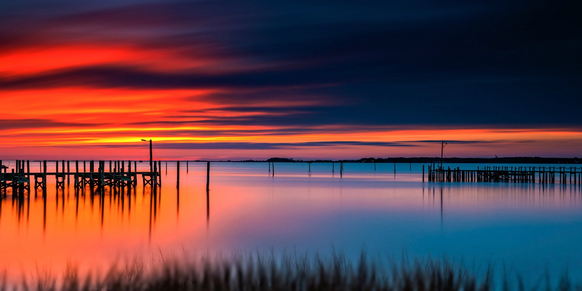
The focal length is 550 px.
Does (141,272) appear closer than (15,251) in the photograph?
Yes

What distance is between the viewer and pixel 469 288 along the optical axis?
8313 mm

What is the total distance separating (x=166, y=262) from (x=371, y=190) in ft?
143

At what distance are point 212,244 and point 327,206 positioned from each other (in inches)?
619

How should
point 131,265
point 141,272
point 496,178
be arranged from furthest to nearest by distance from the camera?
1. point 496,178
2. point 131,265
3. point 141,272

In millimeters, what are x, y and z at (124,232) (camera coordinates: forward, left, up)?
(21468, 6642, -3470)

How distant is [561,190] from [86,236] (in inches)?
1681

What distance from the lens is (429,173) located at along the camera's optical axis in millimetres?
65885

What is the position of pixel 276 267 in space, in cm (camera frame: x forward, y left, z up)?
(1200, 32, -269)

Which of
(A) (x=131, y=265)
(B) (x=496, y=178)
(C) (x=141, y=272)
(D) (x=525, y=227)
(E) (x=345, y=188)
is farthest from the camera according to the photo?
(B) (x=496, y=178)

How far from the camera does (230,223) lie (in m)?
25.4

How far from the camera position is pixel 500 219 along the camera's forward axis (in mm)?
28000

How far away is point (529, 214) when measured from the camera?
30.0 meters

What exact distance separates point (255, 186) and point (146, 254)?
38.4 meters

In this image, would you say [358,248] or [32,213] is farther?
[32,213]

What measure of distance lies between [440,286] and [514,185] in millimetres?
52314

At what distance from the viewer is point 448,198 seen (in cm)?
4025

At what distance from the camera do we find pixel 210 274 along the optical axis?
897 centimetres

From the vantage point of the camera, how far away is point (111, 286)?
8.24m

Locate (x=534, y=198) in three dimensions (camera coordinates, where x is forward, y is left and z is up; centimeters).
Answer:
(4020, -1739, -380)

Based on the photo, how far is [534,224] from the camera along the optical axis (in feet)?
85.8

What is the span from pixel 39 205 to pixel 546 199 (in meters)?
33.4
